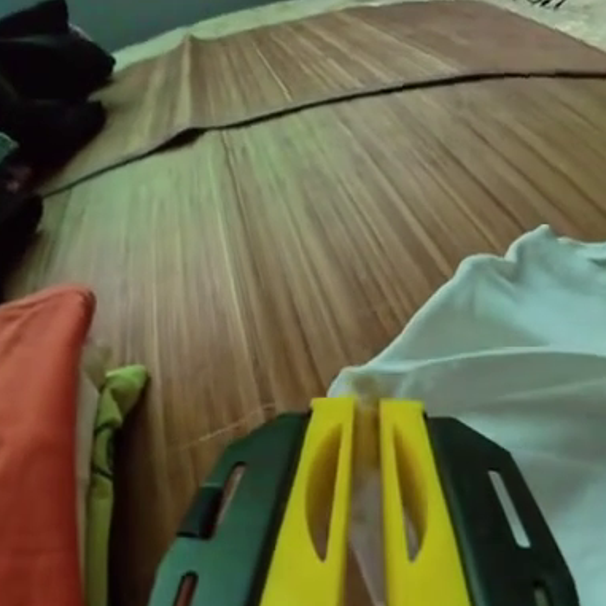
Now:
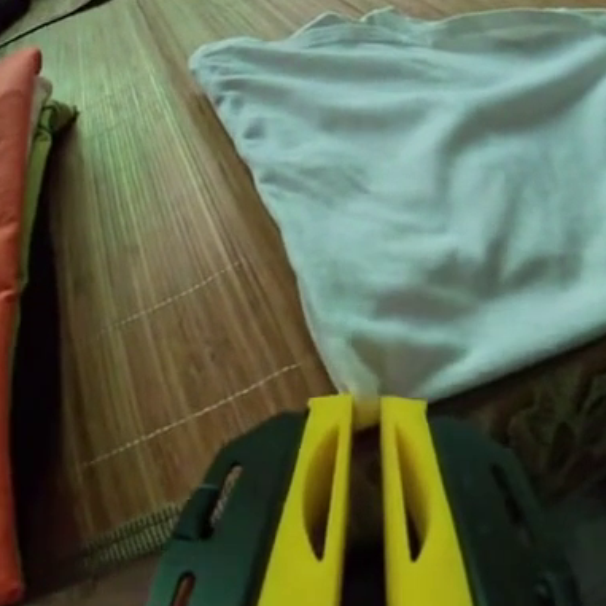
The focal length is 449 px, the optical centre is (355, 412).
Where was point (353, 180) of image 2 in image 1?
out of view
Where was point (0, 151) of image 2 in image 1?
[42, 575]
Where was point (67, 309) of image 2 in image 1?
out of view
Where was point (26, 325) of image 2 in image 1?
out of view
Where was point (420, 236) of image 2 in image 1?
out of view
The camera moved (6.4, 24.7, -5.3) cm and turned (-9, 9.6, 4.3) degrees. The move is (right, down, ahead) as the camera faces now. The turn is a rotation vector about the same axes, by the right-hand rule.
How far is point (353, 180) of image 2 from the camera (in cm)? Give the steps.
In image 1: out of view, so can't triangulate
Depth by eye ≈ 27.0 cm
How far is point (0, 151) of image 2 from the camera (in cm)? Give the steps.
In image 1: (42, 575)
Lens distortion: too large to triangulate
Depth by eye ≈ 22.1 cm
